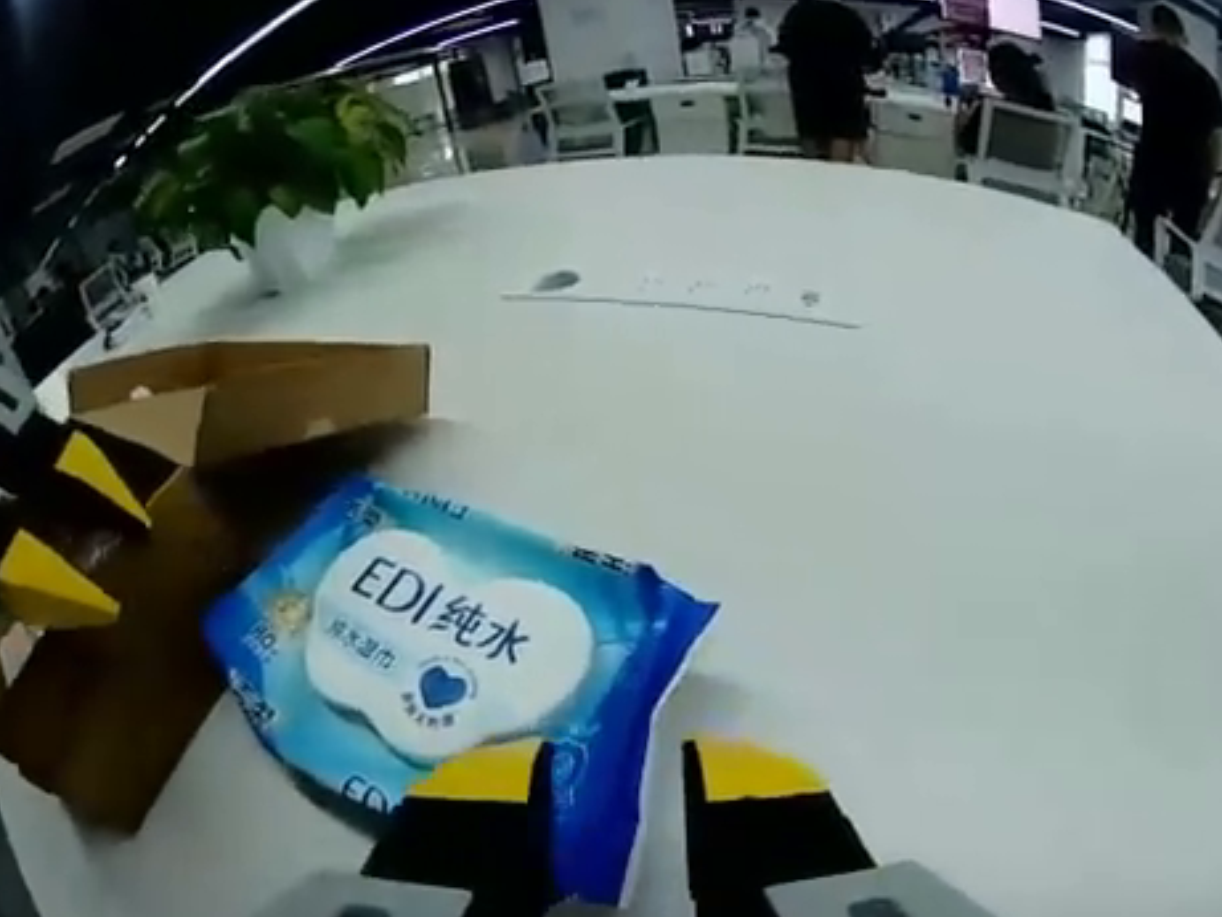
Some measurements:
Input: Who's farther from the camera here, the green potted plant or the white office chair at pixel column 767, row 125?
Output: The white office chair
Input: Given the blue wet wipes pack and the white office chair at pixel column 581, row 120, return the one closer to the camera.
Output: The blue wet wipes pack
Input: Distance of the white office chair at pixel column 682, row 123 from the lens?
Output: 249.0 cm
